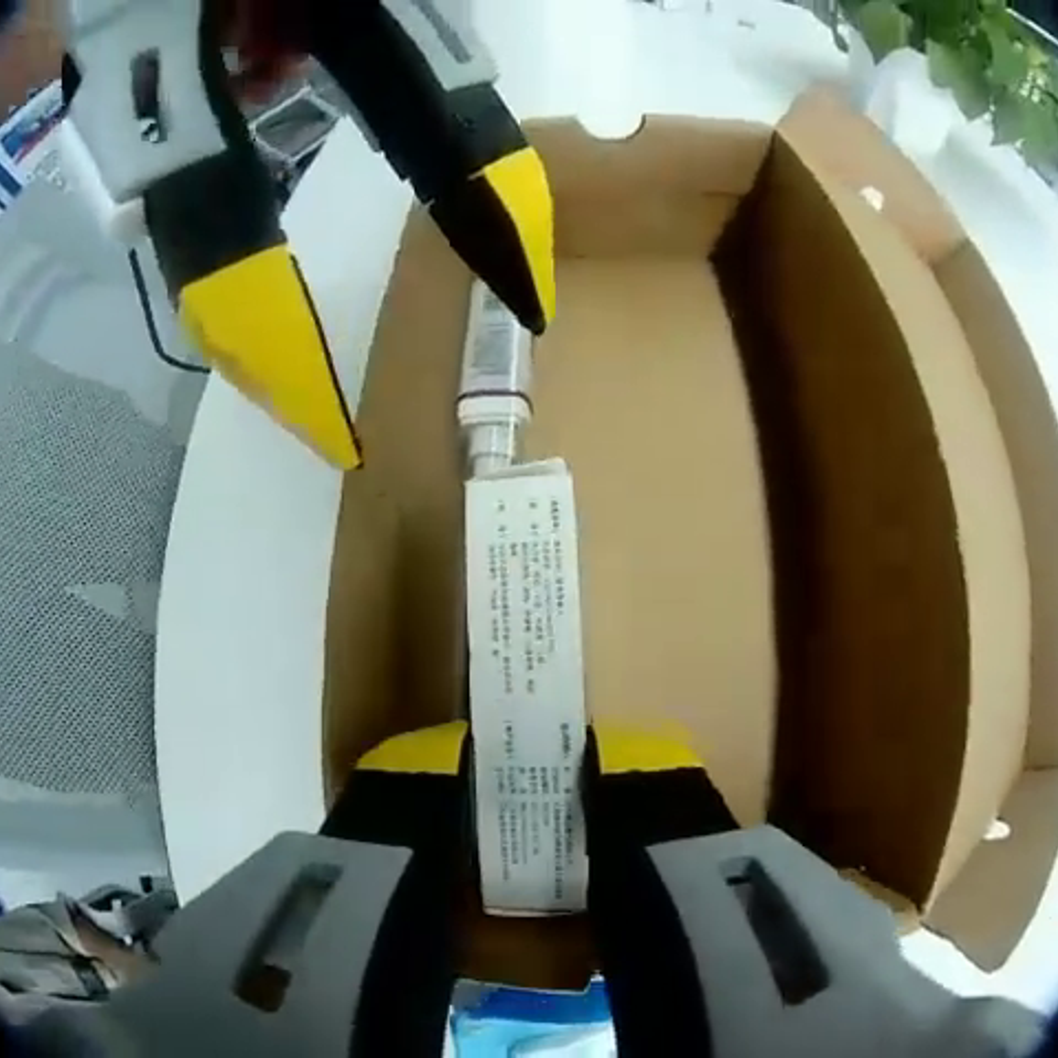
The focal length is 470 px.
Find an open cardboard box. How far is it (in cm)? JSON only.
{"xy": [812, 463], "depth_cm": 15.7}
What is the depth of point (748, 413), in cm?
18.5
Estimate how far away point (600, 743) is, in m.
0.092
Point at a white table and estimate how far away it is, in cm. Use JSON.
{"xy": [247, 618], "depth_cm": 20.2}
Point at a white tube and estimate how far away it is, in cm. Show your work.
Pixel: (497, 360)
Edges: (462, 378), (530, 380)
Size in the image = √((530 - 462)² + (380 - 378)²) = 68 px
Physical size ≈ 2.7 cm
Depth = focal length × physical size / size in the image = 470 × 2.7 / 68 = 18.7 cm
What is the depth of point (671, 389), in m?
0.194
